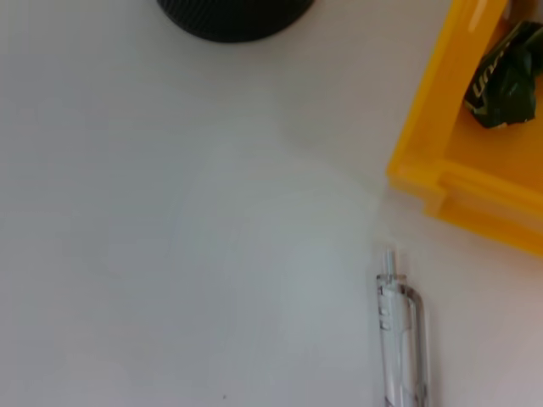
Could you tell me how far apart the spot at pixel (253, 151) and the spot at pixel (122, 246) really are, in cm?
6.5 centimeters.
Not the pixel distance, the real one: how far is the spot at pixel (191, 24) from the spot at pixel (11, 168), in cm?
9.7 centimeters.
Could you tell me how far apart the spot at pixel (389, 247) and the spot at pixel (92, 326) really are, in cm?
12.0 centimeters.
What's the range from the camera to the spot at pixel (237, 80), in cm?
21.8 centimeters.
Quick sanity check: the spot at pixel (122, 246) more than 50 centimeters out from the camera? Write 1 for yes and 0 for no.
0
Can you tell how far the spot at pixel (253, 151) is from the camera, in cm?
21.1 centimeters.
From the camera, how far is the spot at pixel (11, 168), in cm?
22.0 centimeters.
